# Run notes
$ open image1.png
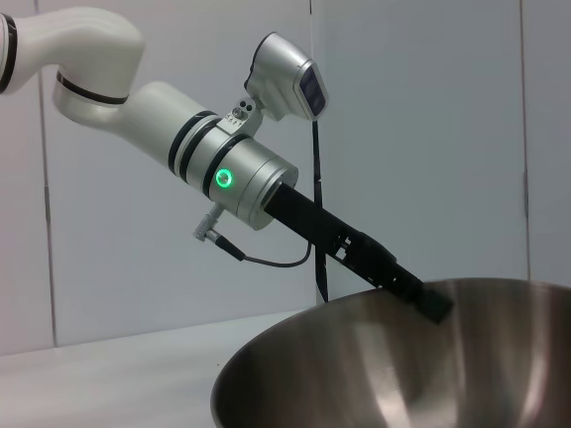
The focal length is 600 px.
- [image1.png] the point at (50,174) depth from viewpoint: 30 inches.
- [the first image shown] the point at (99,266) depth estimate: 32 inches.
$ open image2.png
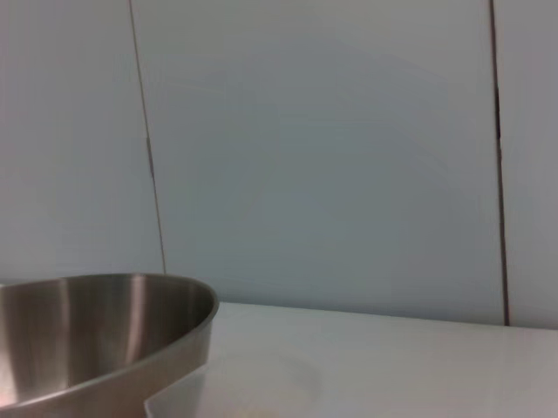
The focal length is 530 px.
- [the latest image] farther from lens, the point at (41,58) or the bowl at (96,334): The point at (41,58).
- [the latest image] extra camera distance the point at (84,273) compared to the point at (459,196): 10 inches.
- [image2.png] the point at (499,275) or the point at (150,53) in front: The point at (499,275).
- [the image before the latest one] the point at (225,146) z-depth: 18 inches.
